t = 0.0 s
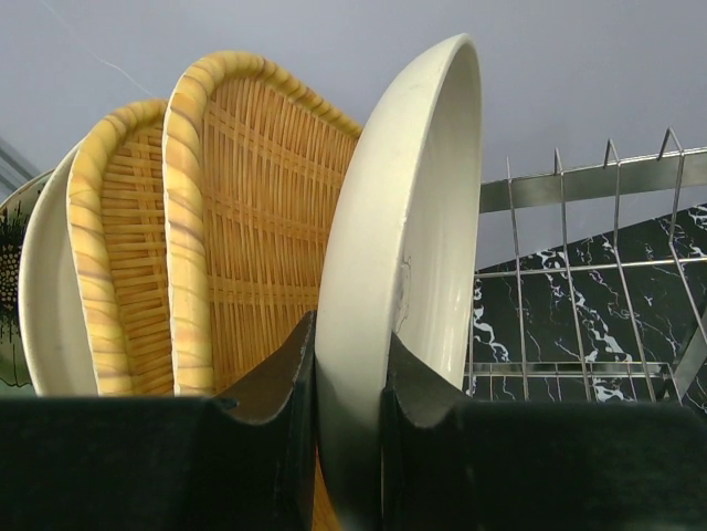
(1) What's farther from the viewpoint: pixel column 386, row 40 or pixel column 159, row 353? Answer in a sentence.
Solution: Ranking pixel column 386, row 40 and pixel column 159, row 353 by depth, the farther comes out as pixel column 386, row 40.
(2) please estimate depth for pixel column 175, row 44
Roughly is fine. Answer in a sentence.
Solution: Pixel column 175, row 44 has a depth from the camera of 40 cm.
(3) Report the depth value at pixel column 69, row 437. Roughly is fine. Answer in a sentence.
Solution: The estimated depth of pixel column 69, row 437 from the camera is 3 cm.
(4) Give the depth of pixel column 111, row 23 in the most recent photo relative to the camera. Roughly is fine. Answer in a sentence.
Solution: Seen from the camera, pixel column 111, row 23 in the most recent photo lies at a depth of 38 cm.
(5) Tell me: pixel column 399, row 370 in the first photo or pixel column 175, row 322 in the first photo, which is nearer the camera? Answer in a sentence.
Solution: Of pixel column 399, row 370 in the first photo and pixel column 175, row 322 in the first photo, the one in front from the camera's view is pixel column 399, row 370 in the first photo.
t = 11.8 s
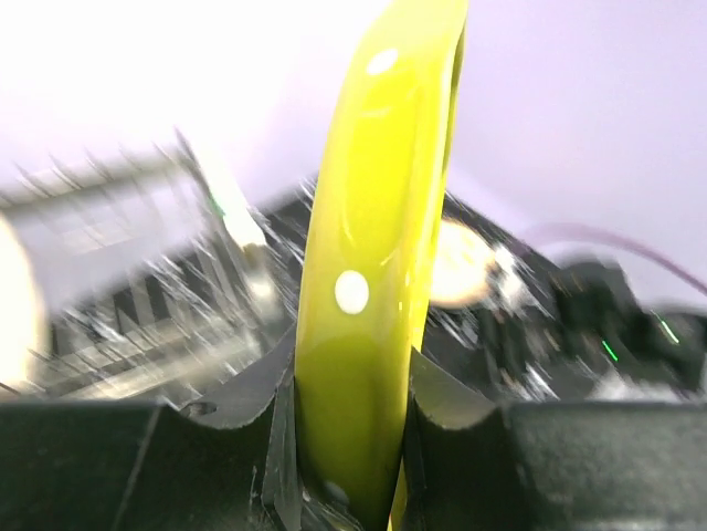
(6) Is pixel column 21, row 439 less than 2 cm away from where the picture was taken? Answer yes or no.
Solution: no
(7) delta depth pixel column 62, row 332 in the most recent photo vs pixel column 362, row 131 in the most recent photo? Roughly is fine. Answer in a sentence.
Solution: How much farther pixel column 62, row 332 in the most recent photo is than pixel column 362, row 131 in the most recent photo from the camera: 60 cm.
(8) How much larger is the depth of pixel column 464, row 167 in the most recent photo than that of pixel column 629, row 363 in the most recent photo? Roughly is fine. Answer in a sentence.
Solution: Pixel column 464, row 167 in the most recent photo sits deeper in the scene than pixel column 629, row 363 in the most recent photo, by 52 cm.
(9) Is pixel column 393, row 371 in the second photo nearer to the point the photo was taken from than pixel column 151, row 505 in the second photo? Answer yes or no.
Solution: no
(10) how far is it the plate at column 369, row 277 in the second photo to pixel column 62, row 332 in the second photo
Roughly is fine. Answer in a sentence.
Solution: The plate at column 369, row 277 in the second photo and pixel column 62, row 332 in the second photo are 77 cm apart.
